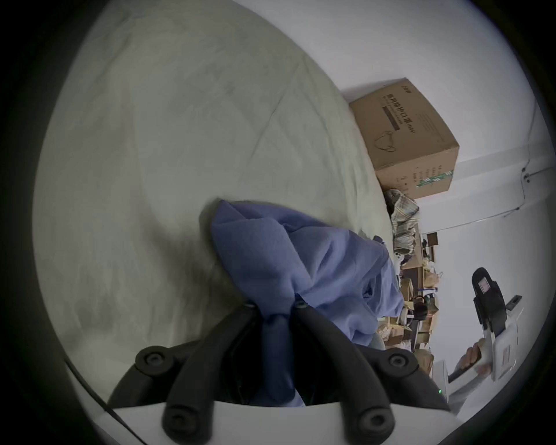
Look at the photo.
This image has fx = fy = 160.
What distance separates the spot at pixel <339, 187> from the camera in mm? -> I'd say 249 mm.
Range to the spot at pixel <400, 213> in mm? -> The spot at pixel <400, 213> sits about 735 mm away.
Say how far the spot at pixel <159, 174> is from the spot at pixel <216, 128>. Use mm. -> About 58 mm.
